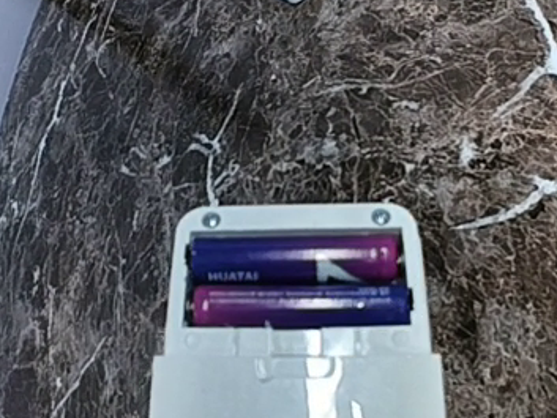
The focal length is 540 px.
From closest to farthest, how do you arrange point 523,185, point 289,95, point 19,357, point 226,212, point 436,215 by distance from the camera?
point 226,212 → point 523,185 → point 436,215 → point 289,95 → point 19,357

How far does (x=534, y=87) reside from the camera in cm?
24.1

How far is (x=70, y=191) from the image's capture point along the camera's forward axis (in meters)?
0.45

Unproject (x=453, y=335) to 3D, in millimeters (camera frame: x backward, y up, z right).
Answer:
(-224, -55, 77)

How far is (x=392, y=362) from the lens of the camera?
9.4 cm

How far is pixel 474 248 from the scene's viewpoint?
233 millimetres

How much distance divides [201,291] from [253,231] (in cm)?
1.7

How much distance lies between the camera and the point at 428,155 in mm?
264

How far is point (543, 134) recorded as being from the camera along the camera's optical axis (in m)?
0.23

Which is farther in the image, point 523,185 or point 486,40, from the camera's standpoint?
point 486,40

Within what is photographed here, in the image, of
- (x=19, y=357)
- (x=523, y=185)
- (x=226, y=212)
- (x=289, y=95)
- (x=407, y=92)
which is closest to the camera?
(x=226, y=212)

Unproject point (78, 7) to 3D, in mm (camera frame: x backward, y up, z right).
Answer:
(-606, 250, -246)

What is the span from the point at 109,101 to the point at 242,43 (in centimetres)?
15.0

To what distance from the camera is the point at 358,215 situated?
0.11 m

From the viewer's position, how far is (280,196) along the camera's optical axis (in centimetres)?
30.9

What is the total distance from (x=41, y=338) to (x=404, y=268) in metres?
0.37

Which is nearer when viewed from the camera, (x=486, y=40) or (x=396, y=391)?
(x=396, y=391)

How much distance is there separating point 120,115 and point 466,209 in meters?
0.31

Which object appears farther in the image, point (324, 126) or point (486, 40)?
point (324, 126)

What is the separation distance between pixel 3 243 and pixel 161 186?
0.769ft

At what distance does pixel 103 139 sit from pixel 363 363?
39.7 cm

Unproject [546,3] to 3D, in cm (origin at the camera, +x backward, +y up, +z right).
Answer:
(-25.2, 11.1, 14.3)

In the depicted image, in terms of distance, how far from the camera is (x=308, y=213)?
0.12 meters
